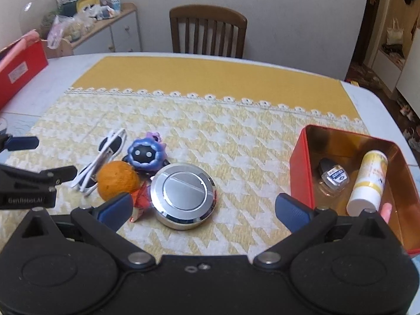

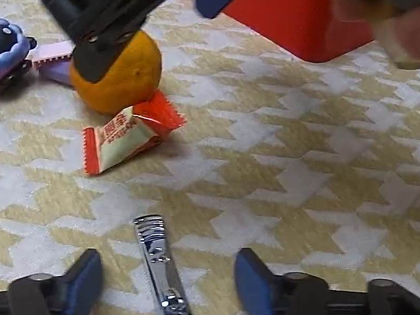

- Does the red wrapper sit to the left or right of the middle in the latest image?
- left
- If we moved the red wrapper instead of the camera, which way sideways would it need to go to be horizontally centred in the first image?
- right
